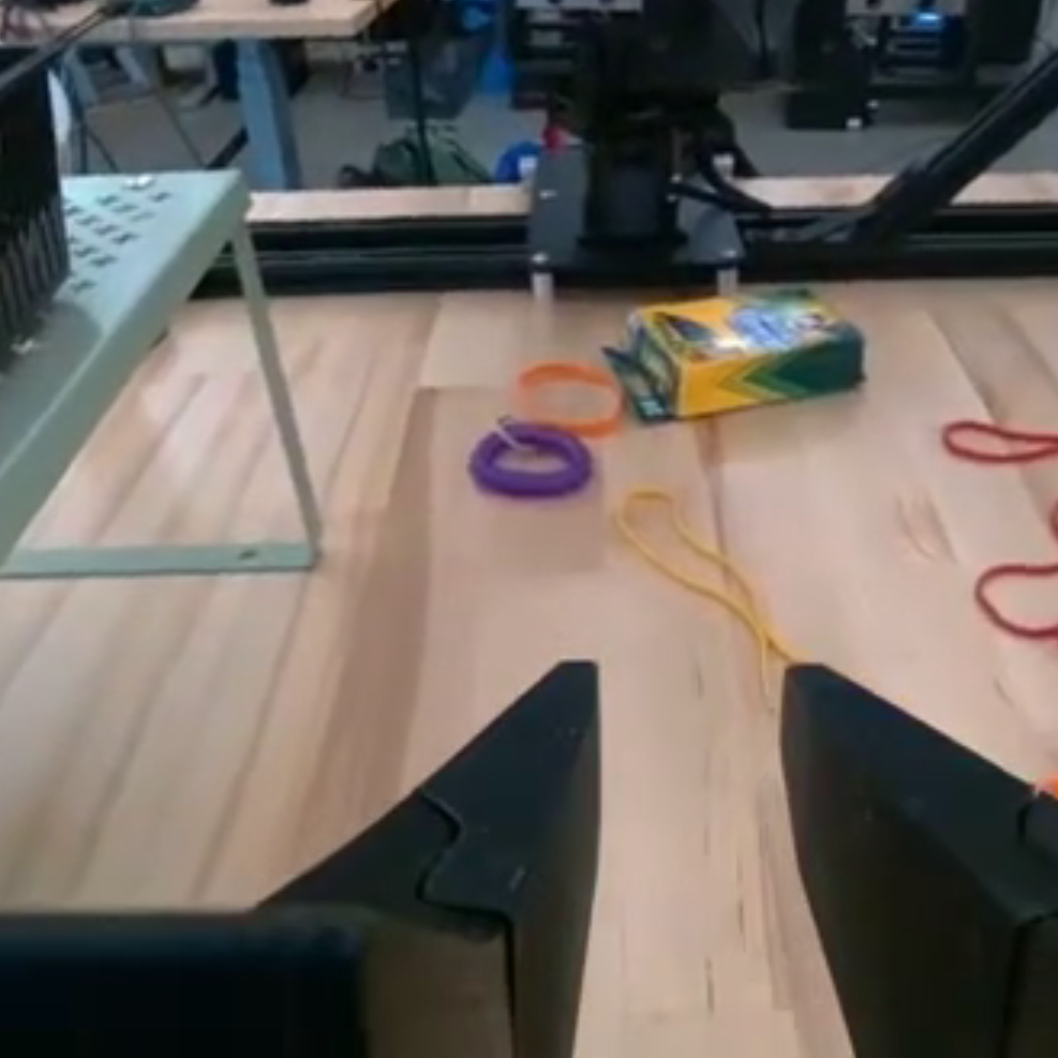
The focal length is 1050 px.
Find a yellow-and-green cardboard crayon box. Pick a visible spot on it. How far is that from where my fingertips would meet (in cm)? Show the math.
Where the fingertips would meet: at (696, 719), depth ≈ 11.0 cm
Yellow-and-green cardboard crayon box: at (754, 348), depth ≈ 50.1 cm
Ahead = object depth - fingertip depth = 50.1 - 11.0 = 39.1 cm
Right of the fingertips ≈ 6.4 cm
Down from the fingertips ≈ -10.9 cm
Distance = √(ahead² + right² + down²) = √(39.1² + 6.4² + (-10.9)²) = 41.1 cm
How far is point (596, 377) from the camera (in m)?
0.53
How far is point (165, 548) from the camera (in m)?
0.42
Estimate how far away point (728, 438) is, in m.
0.48
